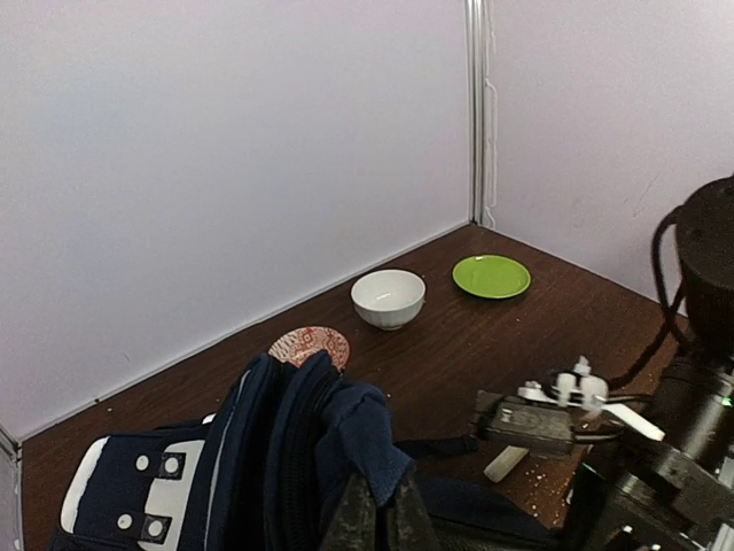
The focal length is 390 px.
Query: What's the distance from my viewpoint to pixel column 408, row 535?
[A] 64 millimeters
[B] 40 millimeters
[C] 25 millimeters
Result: A
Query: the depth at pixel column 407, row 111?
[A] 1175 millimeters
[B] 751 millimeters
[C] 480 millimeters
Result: B
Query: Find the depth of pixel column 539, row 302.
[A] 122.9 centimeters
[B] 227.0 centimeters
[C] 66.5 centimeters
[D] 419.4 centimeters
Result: C
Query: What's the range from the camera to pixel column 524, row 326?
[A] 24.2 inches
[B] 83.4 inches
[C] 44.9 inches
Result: A
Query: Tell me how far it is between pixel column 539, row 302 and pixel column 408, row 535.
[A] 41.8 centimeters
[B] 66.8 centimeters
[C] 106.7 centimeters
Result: B
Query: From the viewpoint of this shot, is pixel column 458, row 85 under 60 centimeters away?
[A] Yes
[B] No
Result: B
